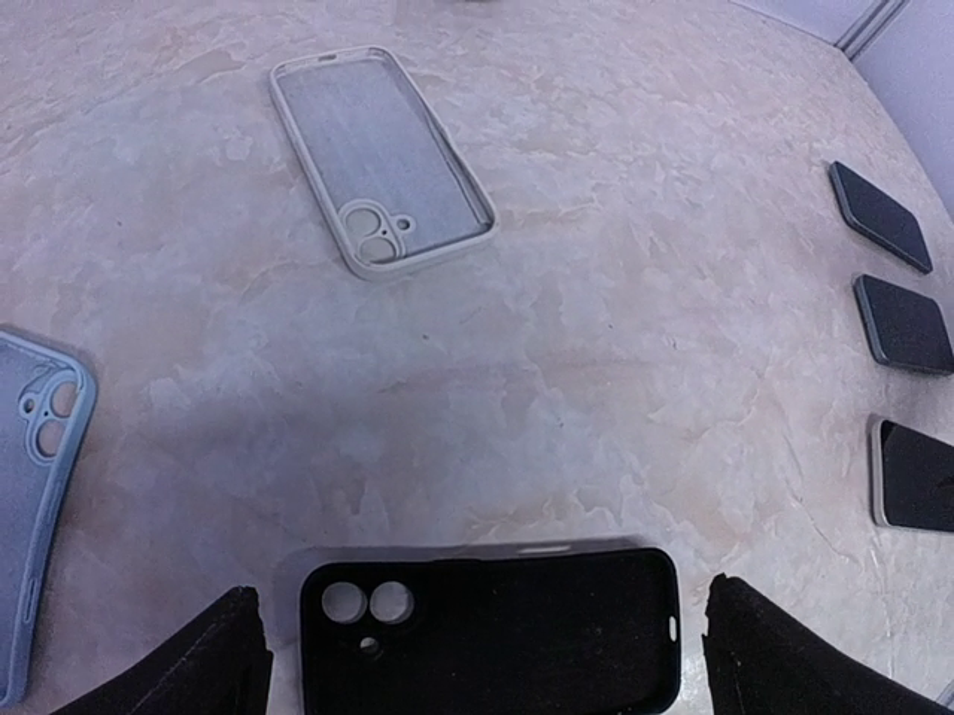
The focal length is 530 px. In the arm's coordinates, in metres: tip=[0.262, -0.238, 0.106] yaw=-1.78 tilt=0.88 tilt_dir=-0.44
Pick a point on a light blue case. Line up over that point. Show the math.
Light blue case: at (38, 373)
Going straight down, the gripper lands at: (414, 592)
Offset right in the picture ≈ -0.167 m
Offset up in the picture ≈ 0.072 m
Picture right, in the arm's axes = (cos(yaw), sin(yaw)) = (cos(-1.78), sin(-1.78)) = (-0.208, -0.978)
Picture up, in the arm's axes = (-sin(yaw), cos(yaw)) = (0.978, -0.208)
Move = offset right · picture right + offset up · picture up = -0.167 · (-0.208, -0.978) + 0.072 · (0.978, -0.208) = (0.105, 0.148) m
New position = tip + move = (0.262, -0.238) + (0.105, 0.148) = (0.367, -0.090) m
Distance to move = √(0.105² + 0.148²) = 0.181 m
Lined up to begin with (within 0.02 m)? 0.181 ≥ 0.02, so no
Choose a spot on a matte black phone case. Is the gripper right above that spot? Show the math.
Matte black phone case: at (547, 633)
Going straight down, the gripper lands at: (414, 592)
Offset right in the picture ≈ 0.052 m
Offset up in the picture ≈ -0.019 m
Picture right, in the arm's axes = (cos(yaw), sin(yaw)) = (cos(-1.78), sin(-1.78)) = (-0.208, -0.978)
Picture up, in the arm's axes = (-sin(yaw), cos(yaw)) = (0.978, -0.208)
Move = offset right · picture right + offset up · picture up = 0.052 · (-0.208, -0.978) + (-0.019) · (0.978, -0.208) = (-0.029, -0.047) m
New position = tip + move = (0.262, -0.238) + (-0.029, -0.047) = (0.233, -0.285) m
Distance to move = √((-0.029)² + (-0.047)²) = 0.055 m
Lined up (within 0.02 m)? 0.055 ≥ 0.02, so no
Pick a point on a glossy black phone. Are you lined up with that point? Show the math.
Glossy black phone: at (913, 465)
Going straight down, the gripper lands at: (414, 592)
Offset right in the picture ≈ 0.327 m
Offset up in the picture ≈ 0.041 m
Picture right, in the arm's axes = (cos(yaw), sin(yaw)) = (cos(-1.78), sin(-1.78)) = (-0.208, -0.978)
Picture up, in the arm's axes = (-sin(yaw), cos(yaw)) = (0.978, -0.208)
Move = offset right · picture right + offset up · picture up = 0.327 · (-0.208, -0.978) + 0.041 · (0.978, -0.208) = (-0.028, -0.328) m
New position = tip + move = (0.262, -0.238) + (-0.028, -0.328) = (0.234, -0.566) m
Distance to move = √((-0.028)² + (-0.328)²) = 0.329 m
Lined up (within 0.02 m)? 0.329 ≥ 0.02, so no
